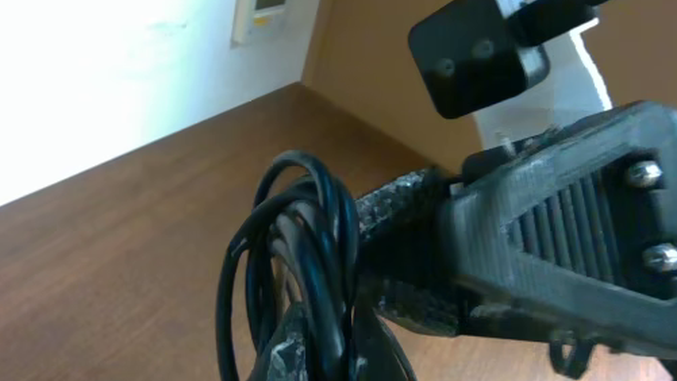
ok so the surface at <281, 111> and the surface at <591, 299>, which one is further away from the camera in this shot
The surface at <281, 111>.
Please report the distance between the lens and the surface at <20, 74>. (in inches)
17.9 in.
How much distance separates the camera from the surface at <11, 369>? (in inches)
15.6 in.
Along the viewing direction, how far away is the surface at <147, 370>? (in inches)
16.9 in.
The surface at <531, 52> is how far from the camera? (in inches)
6.1 in.
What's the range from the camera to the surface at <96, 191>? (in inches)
22.6 in.
